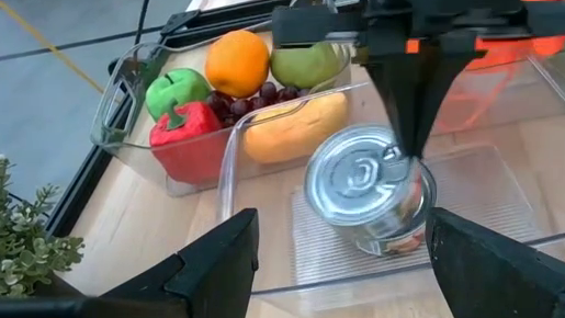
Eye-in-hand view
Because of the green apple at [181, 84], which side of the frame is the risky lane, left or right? Left
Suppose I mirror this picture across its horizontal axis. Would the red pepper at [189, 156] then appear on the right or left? Left
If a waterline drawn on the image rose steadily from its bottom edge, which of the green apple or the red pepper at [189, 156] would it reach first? The red pepper
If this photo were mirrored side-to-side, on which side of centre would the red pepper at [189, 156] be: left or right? Right
